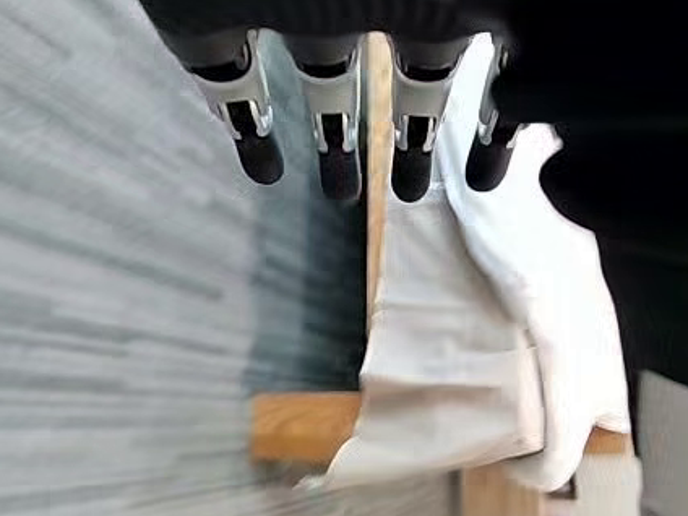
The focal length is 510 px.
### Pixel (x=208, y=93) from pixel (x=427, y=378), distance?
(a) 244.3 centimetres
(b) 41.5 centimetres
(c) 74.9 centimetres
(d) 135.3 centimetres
c

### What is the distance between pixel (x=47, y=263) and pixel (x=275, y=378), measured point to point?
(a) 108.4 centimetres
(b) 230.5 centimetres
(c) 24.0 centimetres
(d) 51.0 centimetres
d

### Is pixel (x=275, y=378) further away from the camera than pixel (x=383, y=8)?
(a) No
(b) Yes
b

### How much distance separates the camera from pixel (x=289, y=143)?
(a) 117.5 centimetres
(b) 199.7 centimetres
a

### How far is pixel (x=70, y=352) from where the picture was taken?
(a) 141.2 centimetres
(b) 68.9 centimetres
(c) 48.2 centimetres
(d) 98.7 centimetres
b

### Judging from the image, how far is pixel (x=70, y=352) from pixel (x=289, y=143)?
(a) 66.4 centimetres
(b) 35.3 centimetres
a

